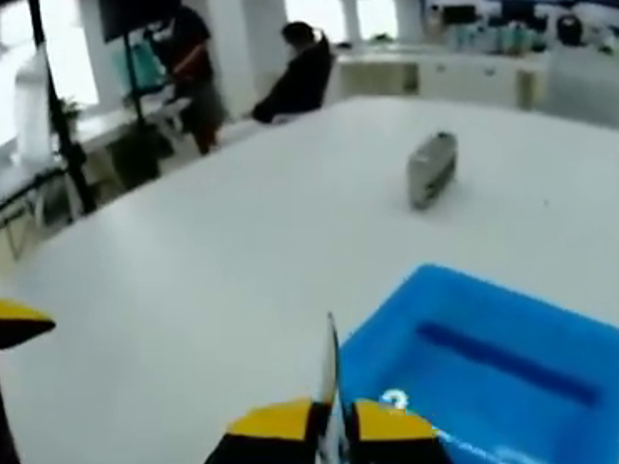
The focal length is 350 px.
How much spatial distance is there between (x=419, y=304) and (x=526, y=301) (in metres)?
0.080

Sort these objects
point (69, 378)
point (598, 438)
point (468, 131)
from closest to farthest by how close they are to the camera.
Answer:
point (598, 438), point (69, 378), point (468, 131)

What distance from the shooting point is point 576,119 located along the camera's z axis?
103.8 cm

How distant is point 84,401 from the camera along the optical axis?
0.234 meters

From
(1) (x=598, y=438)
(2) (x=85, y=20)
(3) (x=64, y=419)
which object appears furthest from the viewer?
(2) (x=85, y=20)

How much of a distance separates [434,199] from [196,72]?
81.14 inches

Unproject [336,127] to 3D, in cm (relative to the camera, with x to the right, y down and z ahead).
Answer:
(6.2, -24.7, 81.2)

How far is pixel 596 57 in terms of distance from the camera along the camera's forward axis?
35.32 inches

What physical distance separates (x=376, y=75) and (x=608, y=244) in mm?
3258

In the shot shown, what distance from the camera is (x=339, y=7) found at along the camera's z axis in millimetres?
4546

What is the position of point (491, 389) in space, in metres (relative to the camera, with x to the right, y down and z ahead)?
(0.122, 0.109, 0.200)

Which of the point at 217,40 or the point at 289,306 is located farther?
the point at 217,40

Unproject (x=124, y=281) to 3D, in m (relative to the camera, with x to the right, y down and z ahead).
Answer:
(-0.225, 0.060, 0.384)

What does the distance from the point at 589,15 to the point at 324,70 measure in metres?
4.316

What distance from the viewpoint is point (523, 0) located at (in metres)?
3.369

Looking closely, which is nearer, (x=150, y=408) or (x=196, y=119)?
(x=150, y=408)

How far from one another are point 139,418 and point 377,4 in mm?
6105

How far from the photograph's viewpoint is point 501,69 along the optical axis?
190.0 cm

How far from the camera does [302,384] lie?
239 mm

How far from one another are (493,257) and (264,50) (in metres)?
3.474

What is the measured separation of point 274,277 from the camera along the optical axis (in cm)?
35.4

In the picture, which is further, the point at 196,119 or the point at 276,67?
the point at 276,67

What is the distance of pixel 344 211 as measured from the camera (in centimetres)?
45.3
